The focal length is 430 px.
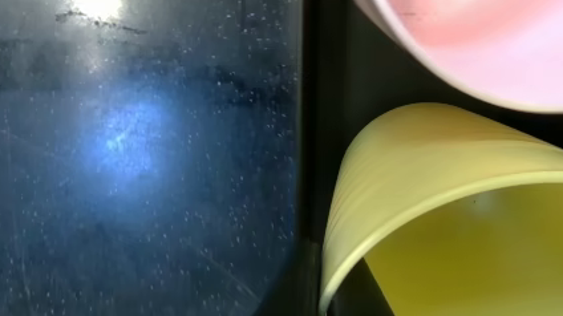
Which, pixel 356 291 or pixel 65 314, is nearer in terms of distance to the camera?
pixel 356 291

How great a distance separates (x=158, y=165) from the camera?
0.16 m

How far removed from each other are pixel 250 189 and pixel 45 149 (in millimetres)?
76

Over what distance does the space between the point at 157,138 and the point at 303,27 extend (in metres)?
0.07

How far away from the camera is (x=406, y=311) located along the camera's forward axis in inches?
4.69

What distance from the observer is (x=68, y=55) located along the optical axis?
0.15 metres

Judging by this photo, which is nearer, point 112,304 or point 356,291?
point 356,291

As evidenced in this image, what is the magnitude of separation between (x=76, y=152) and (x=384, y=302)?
13.0 centimetres

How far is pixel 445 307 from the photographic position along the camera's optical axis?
11.9 centimetres

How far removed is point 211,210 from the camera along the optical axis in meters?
0.17

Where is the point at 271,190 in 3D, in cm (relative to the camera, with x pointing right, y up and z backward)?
(-0.4, -1.2, -16.8)

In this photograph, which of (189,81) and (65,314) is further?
(65,314)

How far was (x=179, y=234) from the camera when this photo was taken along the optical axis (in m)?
0.17

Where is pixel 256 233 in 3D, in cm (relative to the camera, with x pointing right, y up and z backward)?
(-0.9, -2.9, -17.2)

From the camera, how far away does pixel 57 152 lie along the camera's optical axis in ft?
0.52

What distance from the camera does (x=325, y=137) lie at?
0.537ft

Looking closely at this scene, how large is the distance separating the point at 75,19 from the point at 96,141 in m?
0.04

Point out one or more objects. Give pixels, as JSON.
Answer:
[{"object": "yellow cup", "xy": [509, 255]}]
